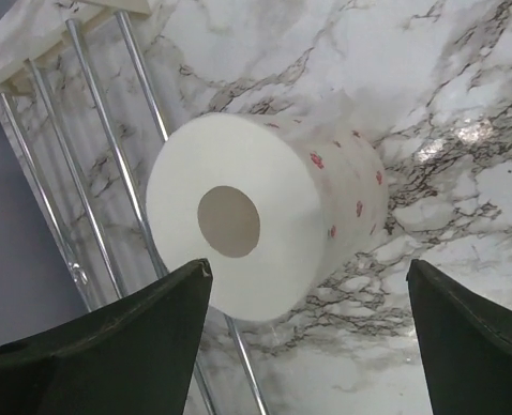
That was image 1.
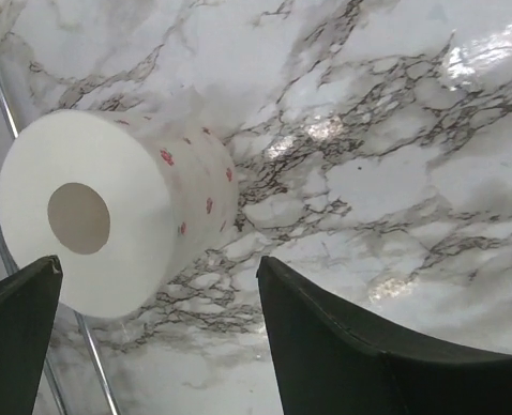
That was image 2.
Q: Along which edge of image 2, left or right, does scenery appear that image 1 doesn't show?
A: right
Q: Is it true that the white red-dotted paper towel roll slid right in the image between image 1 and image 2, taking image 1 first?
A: no
